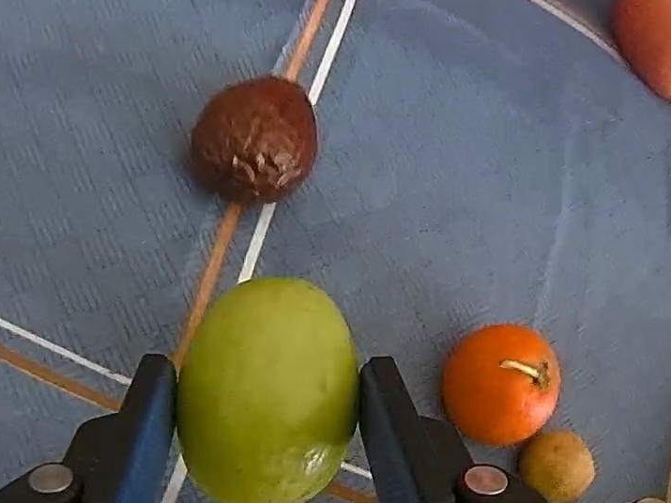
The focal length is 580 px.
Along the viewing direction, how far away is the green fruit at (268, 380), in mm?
103
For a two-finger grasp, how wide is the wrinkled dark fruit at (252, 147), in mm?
35
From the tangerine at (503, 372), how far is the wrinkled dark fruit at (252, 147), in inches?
3.5
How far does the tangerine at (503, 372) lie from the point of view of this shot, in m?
0.140
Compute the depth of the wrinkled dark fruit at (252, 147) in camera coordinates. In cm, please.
14.8
